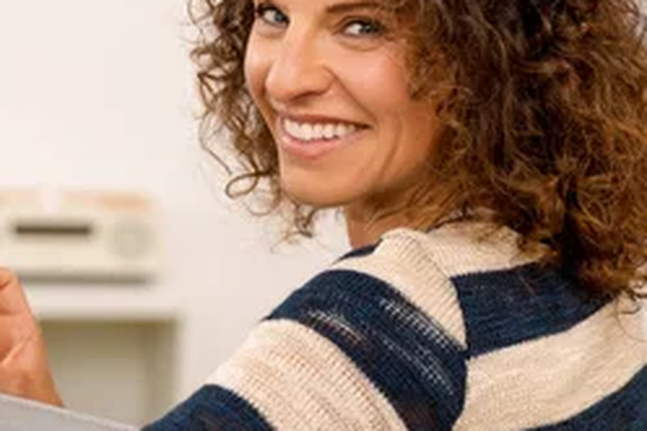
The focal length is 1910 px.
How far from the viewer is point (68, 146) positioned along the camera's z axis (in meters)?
3.89

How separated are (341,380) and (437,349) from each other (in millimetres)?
75

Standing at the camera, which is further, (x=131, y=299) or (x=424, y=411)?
(x=131, y=299)

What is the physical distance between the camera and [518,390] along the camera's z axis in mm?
1208

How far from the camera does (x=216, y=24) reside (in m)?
1.70

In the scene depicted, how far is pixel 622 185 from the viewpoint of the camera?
4.55 feet

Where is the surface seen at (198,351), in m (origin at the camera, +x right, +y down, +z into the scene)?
(-0.26, 0.28, 3.96)

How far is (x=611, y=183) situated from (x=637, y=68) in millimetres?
106

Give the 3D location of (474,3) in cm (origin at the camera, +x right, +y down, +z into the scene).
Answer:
(10, -15, 135)

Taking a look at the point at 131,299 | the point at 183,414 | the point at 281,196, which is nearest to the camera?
the point at 183,414

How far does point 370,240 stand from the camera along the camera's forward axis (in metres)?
1.48

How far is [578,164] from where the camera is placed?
137 cm

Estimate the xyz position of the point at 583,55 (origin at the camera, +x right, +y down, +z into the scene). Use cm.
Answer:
(18, -11, 139)

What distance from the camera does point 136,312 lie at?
3.43 metres

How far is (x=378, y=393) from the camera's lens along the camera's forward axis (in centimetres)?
112

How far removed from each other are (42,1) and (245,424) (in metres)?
2.91

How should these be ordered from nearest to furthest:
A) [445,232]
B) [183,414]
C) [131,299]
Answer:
[183,414], [445,232], [131,299]

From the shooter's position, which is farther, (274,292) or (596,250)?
(274,292)

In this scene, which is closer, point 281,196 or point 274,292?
point 281,196

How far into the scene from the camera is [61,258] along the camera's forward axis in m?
3.50

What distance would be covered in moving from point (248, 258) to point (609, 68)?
2.60 m

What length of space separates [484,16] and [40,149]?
262 centimetres

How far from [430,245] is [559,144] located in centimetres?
20
